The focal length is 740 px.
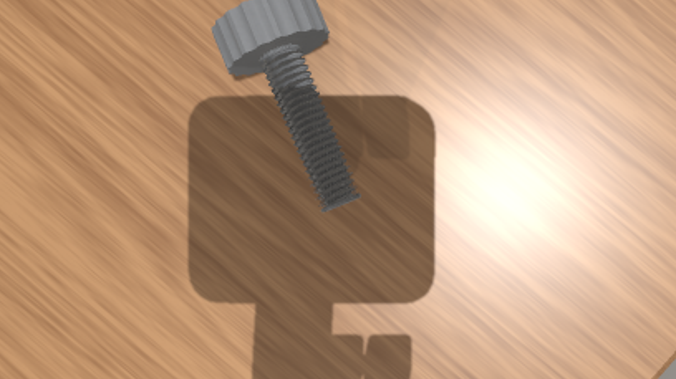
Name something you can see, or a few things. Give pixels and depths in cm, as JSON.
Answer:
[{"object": "bolt", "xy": [279, 50], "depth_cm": 16.1}]

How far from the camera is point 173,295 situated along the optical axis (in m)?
0.18

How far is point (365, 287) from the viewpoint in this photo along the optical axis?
17.5cm

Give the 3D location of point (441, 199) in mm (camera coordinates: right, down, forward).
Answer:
(25, 2, 173)

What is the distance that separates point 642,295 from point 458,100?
0.06m

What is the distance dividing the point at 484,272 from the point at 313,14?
7.0cm

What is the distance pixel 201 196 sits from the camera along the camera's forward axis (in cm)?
18.0

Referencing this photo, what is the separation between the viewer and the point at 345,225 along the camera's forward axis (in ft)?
0.58

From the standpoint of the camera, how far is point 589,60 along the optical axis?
0.553 feet

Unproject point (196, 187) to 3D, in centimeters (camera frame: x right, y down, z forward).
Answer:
(-3.4, 0.0, 18.0)

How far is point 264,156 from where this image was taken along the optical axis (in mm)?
178

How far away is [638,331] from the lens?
167mm

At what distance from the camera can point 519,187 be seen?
0.559 feet
